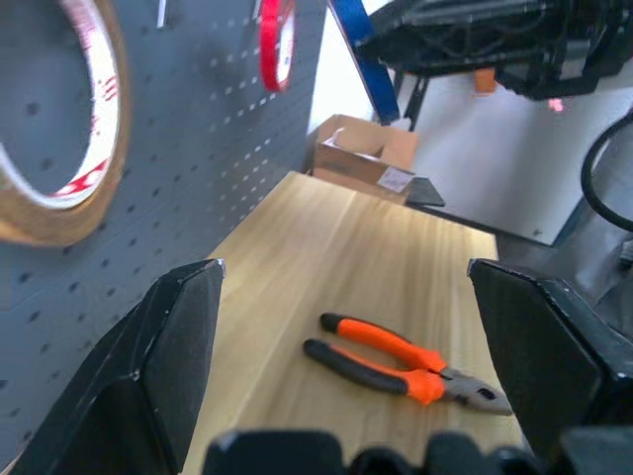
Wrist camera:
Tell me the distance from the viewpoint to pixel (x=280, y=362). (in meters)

~0.303 meters

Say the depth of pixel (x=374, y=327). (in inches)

~12.8 inches

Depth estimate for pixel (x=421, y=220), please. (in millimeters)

~518 millimeters

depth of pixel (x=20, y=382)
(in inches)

~7.8 inches

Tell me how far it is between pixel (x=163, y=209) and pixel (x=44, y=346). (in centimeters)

~11.5 centimeters

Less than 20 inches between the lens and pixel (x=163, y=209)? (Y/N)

Y

